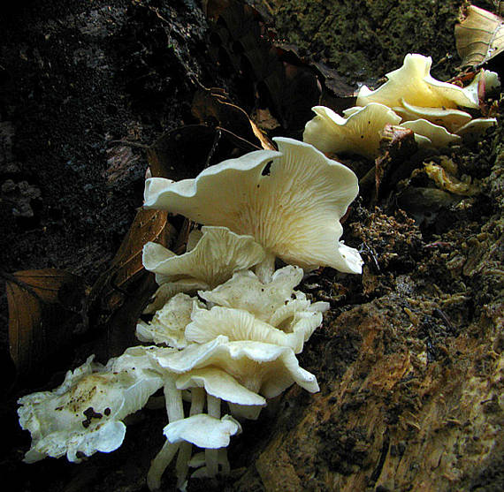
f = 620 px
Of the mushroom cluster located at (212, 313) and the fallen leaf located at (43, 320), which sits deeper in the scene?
fallen leaf
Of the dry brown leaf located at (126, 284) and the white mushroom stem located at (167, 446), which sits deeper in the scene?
dry brown leaf
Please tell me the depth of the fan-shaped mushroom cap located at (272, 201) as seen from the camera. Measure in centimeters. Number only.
22.1
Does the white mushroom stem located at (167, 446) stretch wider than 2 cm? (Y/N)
N
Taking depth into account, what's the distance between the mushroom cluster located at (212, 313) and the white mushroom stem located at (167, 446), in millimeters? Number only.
48
